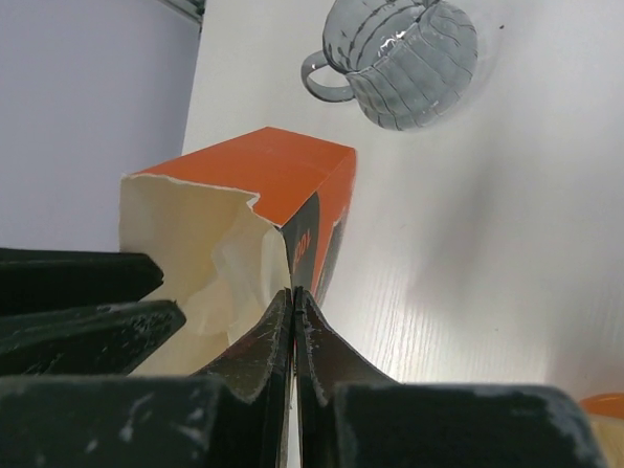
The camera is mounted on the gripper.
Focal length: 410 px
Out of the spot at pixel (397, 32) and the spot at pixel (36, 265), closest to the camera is the spot at pixel (36, 265).
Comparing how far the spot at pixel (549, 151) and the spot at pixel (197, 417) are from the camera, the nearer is the spot at pixel (197, 417).
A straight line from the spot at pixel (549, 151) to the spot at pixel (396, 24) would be 0.173 meters long.
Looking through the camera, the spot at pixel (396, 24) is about 0.367 meters away.
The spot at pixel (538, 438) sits 0.031 meters from the camera.
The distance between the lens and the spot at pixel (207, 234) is 0.139 meters.
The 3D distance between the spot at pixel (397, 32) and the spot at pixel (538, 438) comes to 0.399 meters.
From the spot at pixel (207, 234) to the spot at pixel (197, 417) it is 0.112 meters.
